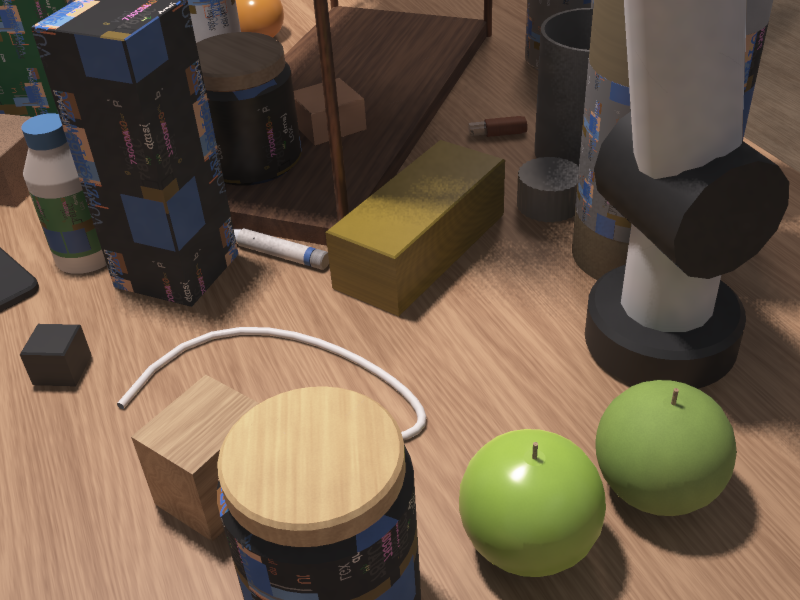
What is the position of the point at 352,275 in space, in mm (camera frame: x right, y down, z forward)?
(-34, -17, 648)

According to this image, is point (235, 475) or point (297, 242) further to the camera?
point (297, 242)

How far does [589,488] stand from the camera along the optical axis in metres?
0.449

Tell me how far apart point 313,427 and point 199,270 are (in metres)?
0.287

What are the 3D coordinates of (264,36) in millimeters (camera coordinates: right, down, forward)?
(-110, -213, 740)

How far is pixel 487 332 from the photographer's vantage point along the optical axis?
0.627 meters

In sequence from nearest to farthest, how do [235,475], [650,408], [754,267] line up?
[235,475]
[650,408]
[754,267]

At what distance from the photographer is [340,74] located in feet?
2.966

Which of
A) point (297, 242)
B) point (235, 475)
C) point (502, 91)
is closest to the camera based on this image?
point (235, 475)

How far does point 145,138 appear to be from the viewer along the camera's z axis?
57.5cm

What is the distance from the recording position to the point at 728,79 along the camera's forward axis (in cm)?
45.6

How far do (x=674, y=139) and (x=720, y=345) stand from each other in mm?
147

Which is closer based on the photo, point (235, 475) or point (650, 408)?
point (235, 475)

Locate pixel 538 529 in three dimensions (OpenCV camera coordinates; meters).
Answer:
(0.066, 0.110, 0.437)

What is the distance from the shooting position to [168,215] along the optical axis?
0.611 m

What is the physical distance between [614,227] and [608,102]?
91mm

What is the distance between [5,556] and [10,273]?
0.259m

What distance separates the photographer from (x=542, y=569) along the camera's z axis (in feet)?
1.471

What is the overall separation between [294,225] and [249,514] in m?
0.369

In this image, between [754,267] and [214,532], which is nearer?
[214,532]

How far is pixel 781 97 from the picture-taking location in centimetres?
217.7

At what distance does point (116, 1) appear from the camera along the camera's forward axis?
1.900 feet

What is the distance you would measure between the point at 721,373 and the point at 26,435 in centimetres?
43.8
